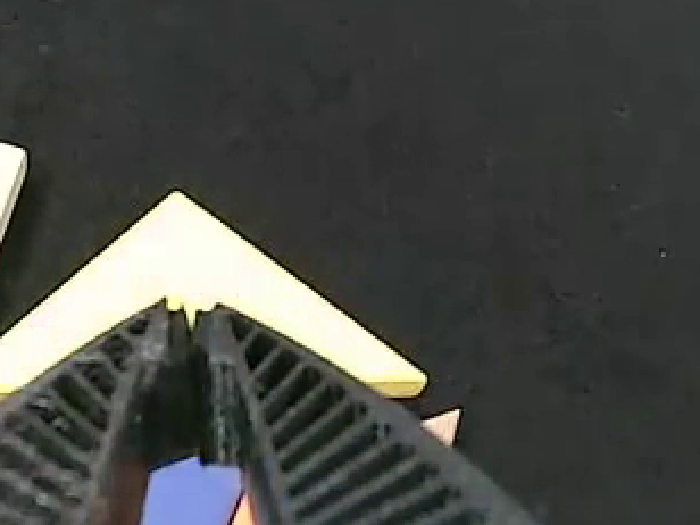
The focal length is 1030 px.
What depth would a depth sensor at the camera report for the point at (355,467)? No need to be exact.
I'd say 102 millimetres.
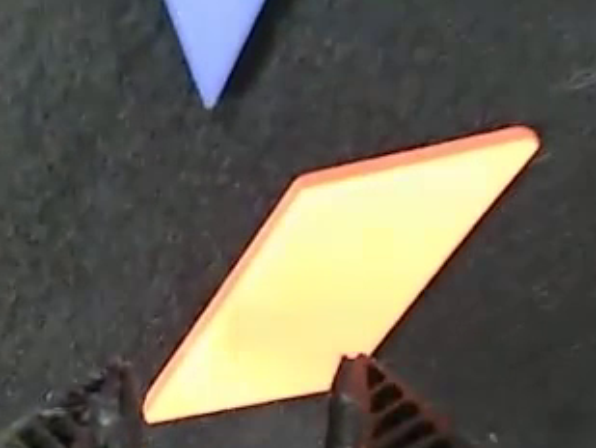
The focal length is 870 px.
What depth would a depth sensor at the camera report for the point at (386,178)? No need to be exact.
I'd say 139 millimetres.
